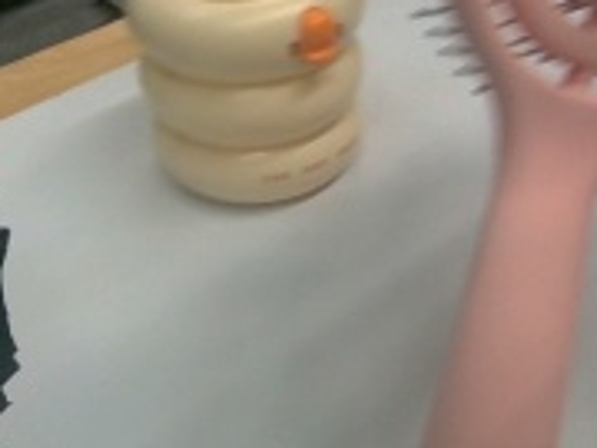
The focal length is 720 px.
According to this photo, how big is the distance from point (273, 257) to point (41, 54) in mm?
287

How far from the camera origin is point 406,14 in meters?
0.474

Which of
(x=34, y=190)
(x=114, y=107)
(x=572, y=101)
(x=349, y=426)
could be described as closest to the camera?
(x=572, y=101)

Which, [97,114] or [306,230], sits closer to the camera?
[306,230]

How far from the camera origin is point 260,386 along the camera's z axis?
26.3 cm

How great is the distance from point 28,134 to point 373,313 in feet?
0.729

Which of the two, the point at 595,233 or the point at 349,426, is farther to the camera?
the point at 595,233

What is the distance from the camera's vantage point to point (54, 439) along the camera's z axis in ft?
0.820

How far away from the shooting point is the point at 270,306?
11.45 inches

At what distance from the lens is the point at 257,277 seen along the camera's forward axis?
0.996 ft

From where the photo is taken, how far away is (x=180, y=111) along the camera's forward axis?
12.10 inches

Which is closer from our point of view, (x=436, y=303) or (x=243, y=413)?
(x=243, y=413)

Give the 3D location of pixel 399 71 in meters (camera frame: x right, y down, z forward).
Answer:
(0.059, -0.089, 0.420)

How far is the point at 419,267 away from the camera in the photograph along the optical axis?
0.304m

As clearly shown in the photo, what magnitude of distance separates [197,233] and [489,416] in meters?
0.212

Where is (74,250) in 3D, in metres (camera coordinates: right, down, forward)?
(-0.100, 0.012, 0.320)

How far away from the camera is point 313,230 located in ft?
1.059

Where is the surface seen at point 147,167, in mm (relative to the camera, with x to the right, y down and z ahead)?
(-76, -29, 363)

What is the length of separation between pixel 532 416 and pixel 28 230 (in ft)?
0.863

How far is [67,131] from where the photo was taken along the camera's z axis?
39.2 cm

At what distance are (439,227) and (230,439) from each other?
0.135 meters

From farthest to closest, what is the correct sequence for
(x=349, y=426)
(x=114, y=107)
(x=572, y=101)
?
(x=114, y=107) > (x=349, y=426) > (x=572, y=101)

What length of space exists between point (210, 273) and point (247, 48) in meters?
0.095
